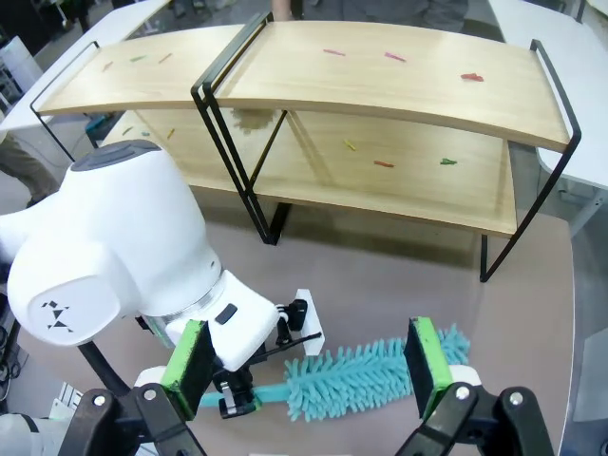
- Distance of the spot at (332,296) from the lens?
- 58.4cm.
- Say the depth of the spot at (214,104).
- 36.6cm.
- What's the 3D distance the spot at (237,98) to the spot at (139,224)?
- 20.2cm.
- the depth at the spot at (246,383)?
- 37.9cm.
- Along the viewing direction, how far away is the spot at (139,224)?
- 21.4cm.
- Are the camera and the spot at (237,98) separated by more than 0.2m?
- Yes.
